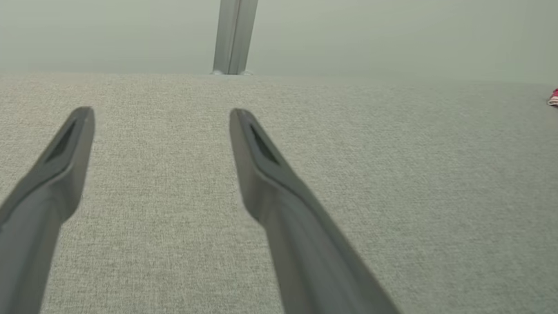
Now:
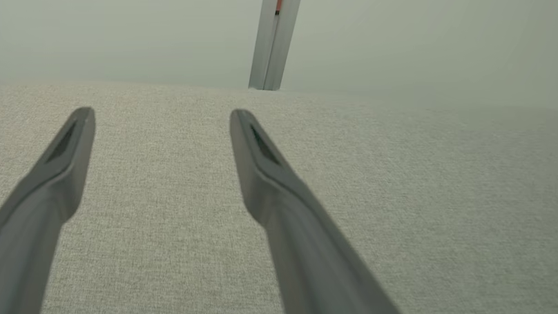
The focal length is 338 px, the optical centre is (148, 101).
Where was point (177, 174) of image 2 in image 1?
[116, 181]
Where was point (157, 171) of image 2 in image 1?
[93, 178]
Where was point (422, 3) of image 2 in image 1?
out of view
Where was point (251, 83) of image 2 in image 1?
[215, 66]
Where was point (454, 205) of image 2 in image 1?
[420, 199]
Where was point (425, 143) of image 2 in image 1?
[389, 128]
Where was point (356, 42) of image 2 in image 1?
[320, 19]
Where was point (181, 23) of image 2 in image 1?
[138, 4]
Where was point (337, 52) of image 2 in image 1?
[301, 29]
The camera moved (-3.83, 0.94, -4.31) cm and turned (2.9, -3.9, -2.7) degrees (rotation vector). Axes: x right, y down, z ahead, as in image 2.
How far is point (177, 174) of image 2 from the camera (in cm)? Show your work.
In image 1: (116, 181)
Lens distortion: small
Without the rotation = (116, 181) rotated by (-2.9, 3.9, 2.7) degrees = (135, 198)
Disparity in x = 135 - 177 = -42 px
Pixels from centre = 135 - 148 = -13 px
Depth = (focal length * move right - pixels from centre * move ahead) / disparity = (338 * (-3.83) - (-13) * (-4.31)) / (-42) = (-1294.54 - 56.03) / (-42) = -1350.57 / (-42) = 32.2 cm
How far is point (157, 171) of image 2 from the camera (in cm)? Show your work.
In image 1: (93, 178)
Lens distortion: small
Without the rotation = (93, 178) rotated by (-2.9, 3.9, 2.7) degrees = (112, 193)
Disparity in x = 112 - 157 = -45 px
Pixels from centre = 112 - 148 = -36 px
Depth = (focal length * move right - pixels from centre * move ahead) / disparity = (338 * (-3.83) - (-36) * (-4.31)) / (-45) = (-1294.54 - 155.16) / (-45) = -1449.7 / (-45) = 32.2 cm
